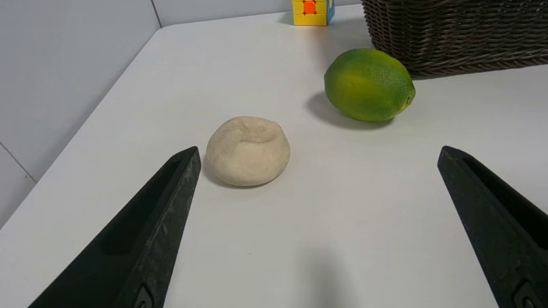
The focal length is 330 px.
Need depth of point (123, 52) from the camera.
(A) 49.4 centimeters
(B) 100.7 centimeters
A
What's the spatial distance between the green lime at pixel (369, 84) and point (357, 238)?
(A) 38.3 centimeters
(B) 22.3 centimeters
(C) 13.0 centimeters
C
How far does the green lime at pixel (369, 84) lie from the point of view of this shot?
(A) 27.1 centimeters
(B) 117.0 centimeters
(C) 56.3 centimeters
(D) 243.4 centimeters
A
Where along the depth axis is point (364, 3), counting from the camera?
(A) 9.8 centimeters
(B) 39.4 centimeters
(C) 19.7 centimeters
B
Need depth of point (502, 156) from the camera.
(A) 25.4 centimeters
(B) 53.3 centimeters
A
depth check: point (357, 238) vs point (159, 243), which is farther
(A) point (159, 243)
(B) point (357, 238)
B
